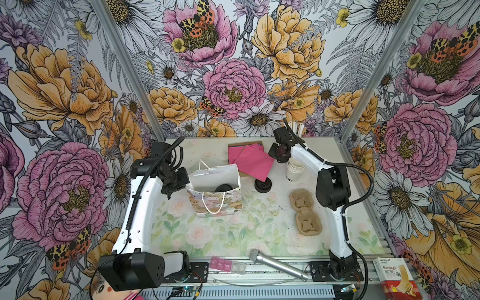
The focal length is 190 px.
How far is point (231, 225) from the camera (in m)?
0.877
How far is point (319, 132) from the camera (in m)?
1.255
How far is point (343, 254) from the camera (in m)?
0.646
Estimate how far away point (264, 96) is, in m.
1.045
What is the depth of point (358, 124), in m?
1.120
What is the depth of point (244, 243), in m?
0.827
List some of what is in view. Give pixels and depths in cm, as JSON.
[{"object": "pink plastic clip box", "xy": [220, 264], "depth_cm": 75.6}, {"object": "bandage box red white", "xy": [394, 275], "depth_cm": 71.6}, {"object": "silver microphone", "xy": [255, 255], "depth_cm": 75.8}]
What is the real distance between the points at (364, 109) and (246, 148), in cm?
69.9
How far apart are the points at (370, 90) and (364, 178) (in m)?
0.480
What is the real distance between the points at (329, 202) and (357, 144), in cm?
71.1
